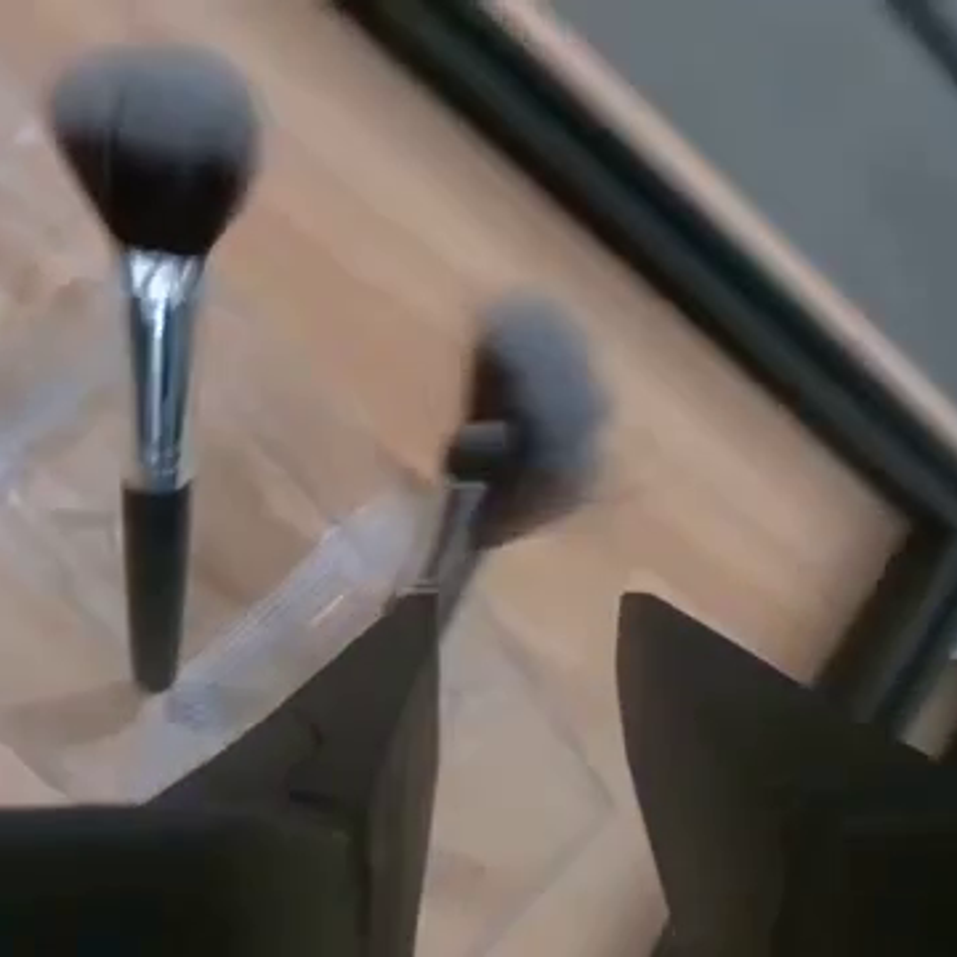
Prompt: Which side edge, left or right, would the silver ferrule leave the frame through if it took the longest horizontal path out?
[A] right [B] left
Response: A

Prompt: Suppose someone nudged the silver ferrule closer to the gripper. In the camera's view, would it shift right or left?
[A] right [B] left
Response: A

